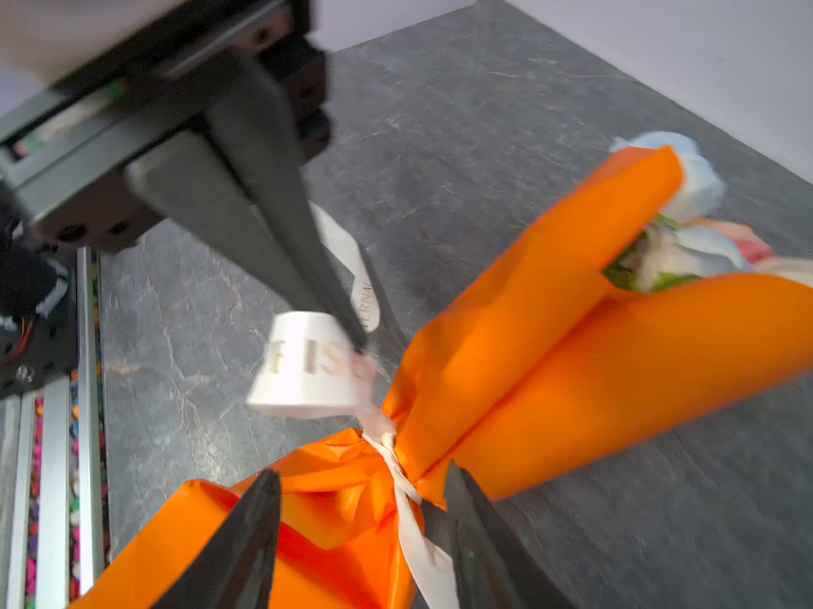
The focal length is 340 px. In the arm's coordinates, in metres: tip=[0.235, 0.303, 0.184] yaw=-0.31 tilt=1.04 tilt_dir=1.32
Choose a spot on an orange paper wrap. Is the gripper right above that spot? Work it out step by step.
Orange paper wrap: at (558, 366)
Spot straight below the gripper: (379, 506)
Offset right in the image ≈ 0.105 m
Offset up in the image ≈ 0.062 m
Image right, in the arm's axes = (cos(yaw), sin(yaw)) = (cos(-0.31), sin(-0.31)) = (0.952, -0.305)
Image up, in the arm's axes = (-sin(yaw), cos(yaw)) = (0.305, 0.952)
Move = offset right · image right + offset up · image up = 0.105 · (0.952, -0.305) + 0.062 · (0.305, 0.952) = (0.119, 0.027) m
New position = tip + move = (0.235, 0.303) + (0.119, 0.027) = (0.354, 0.330) m
Distance to move = √(0.119² + 0.027²) = 0.122 m
Lined up (within 0.02 m)? 0.122 ≥ 0.02, so no
